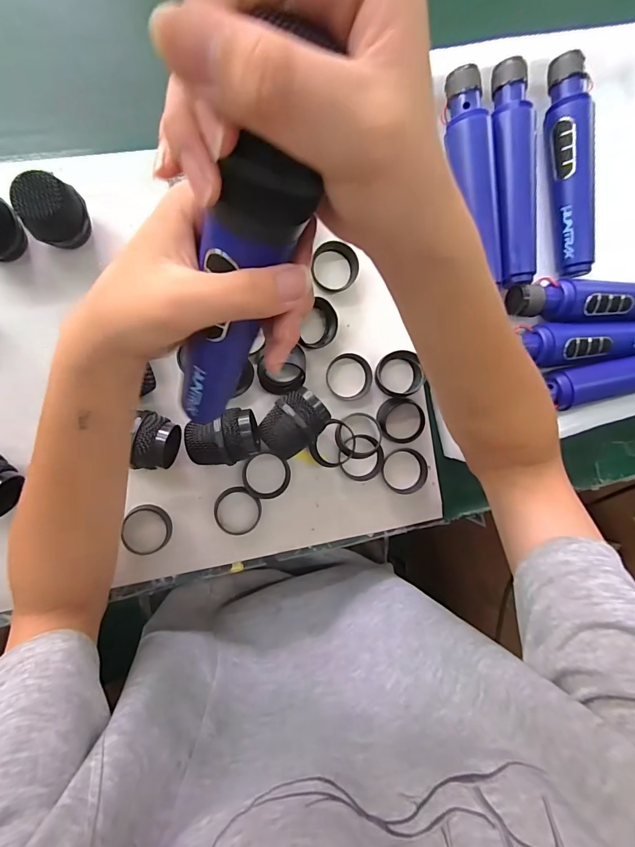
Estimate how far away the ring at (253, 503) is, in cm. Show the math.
Edges: (236, 486), (236, 536)
Actual size: about 4.7 cm
Size in the image = 536 - 486 = 50 px
Focal length: about 410 px
Distance from the camera = focal length * actual size / size in the image = 410 * 4.7 / 50 = 38.5 cm
